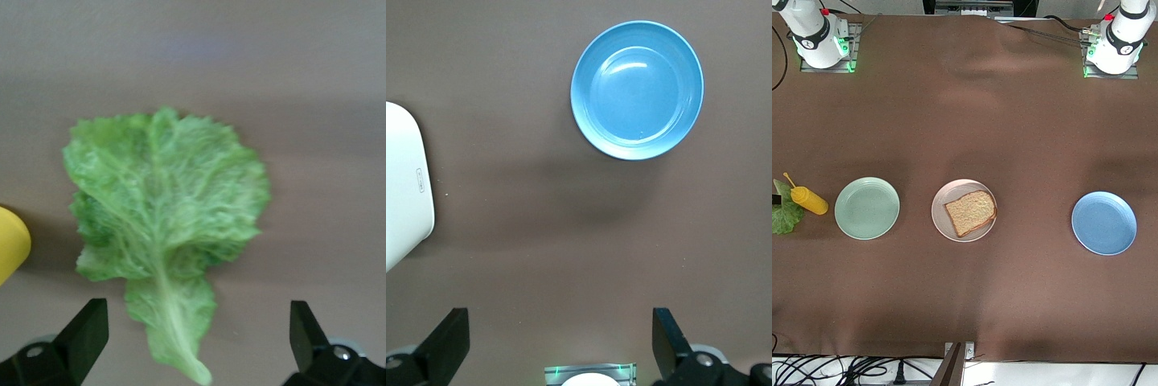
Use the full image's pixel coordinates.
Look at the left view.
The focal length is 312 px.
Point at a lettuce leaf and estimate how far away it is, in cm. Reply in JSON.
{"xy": [164, 233], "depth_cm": 17.6}
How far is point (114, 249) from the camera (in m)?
0.19
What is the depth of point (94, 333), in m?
0.13
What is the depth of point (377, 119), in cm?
17.5
